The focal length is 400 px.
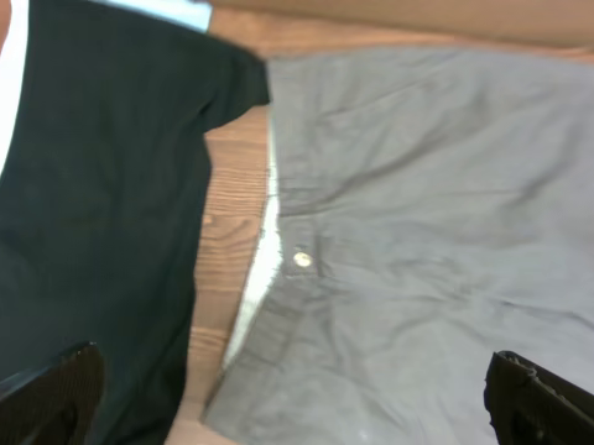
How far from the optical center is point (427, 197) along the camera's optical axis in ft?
1.523

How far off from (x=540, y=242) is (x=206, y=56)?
440mm

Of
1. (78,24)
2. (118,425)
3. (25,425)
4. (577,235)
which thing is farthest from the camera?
(577,235)

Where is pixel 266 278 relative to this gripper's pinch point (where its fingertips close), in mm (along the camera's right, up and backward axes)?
(-32, -28, -346)

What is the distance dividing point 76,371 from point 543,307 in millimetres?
500

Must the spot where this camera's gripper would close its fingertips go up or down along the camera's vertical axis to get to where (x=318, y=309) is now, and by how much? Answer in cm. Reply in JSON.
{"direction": "down", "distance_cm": 6.2}

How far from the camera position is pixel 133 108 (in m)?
0.436

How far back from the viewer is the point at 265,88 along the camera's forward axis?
1.528 ft

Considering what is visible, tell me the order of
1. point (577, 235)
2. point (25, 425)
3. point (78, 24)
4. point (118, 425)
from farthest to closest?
point (577, 235)
point (78, 24)
point (118, 425)
point (25, 425)

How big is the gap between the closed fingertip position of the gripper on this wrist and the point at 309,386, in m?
0.363

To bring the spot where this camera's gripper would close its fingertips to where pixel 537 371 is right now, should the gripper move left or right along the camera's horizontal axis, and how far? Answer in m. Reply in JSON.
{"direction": "right", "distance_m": 0.048}

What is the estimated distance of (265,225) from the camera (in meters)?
0.449

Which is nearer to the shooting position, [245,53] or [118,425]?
[118,425]

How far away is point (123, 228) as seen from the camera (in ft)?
1.366

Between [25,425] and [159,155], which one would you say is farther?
[159,155]

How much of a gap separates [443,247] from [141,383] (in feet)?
1.154

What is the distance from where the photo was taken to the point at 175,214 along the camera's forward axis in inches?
16.91

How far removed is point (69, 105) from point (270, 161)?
22.2cm

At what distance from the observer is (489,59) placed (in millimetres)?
492

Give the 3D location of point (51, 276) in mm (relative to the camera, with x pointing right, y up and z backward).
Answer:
(-240, -53, -391)

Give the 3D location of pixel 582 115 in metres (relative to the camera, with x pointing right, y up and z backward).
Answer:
(0.351, 0.132, -0.489)

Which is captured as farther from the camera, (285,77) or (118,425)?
(285,77)

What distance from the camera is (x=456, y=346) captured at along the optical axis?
1.455ft

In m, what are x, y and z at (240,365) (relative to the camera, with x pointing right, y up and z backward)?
(-0.060, -0.153, -0.428)

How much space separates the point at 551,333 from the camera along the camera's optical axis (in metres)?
0.452

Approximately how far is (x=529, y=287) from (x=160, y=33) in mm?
507

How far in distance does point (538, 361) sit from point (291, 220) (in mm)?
320
